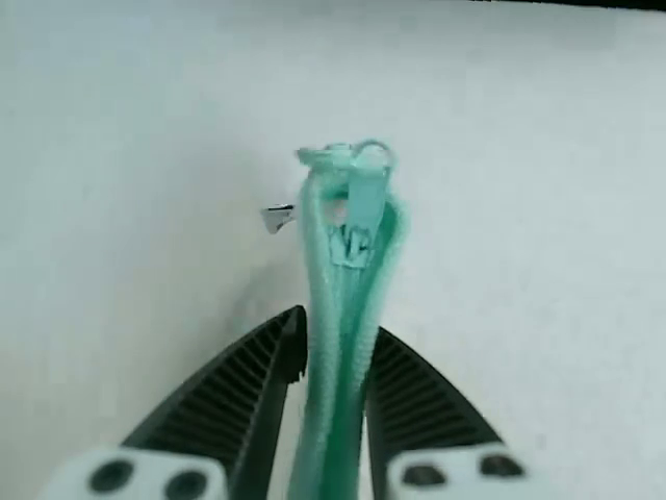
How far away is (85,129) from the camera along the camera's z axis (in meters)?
0.345

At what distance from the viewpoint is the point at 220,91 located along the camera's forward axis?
339 millimetres

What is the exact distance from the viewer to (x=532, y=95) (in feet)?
1.024

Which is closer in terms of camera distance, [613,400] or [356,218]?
[356,218]

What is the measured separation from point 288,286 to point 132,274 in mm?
108

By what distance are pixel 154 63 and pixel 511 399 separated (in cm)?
33.7

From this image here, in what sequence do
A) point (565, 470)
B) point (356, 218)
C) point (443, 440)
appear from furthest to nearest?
point (565, 470), point (356, 218), point (443, 440)

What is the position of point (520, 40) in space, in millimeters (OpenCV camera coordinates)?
(121, -143, 322)

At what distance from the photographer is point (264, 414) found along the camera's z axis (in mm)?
100

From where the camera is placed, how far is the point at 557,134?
305mm

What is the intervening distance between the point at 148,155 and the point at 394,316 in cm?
20.6

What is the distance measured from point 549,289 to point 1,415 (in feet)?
1.182

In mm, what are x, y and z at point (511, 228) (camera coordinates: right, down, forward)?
(106, -14, 295)

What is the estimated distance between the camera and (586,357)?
274 mm

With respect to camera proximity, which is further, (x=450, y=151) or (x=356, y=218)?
(x=450, y=151)

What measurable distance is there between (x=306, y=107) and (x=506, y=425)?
240 mm

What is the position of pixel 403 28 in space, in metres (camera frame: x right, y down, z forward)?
(0.043, -0.157, 0.333)

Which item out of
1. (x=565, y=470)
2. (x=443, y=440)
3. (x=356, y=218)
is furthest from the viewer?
(x=565, y=470)

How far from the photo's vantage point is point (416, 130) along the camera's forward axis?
316 mm

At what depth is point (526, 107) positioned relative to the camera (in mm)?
311

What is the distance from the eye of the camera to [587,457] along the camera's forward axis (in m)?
0.263

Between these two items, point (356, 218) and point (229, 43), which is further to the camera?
point (229, 43)

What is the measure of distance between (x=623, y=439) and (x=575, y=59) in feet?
0.781
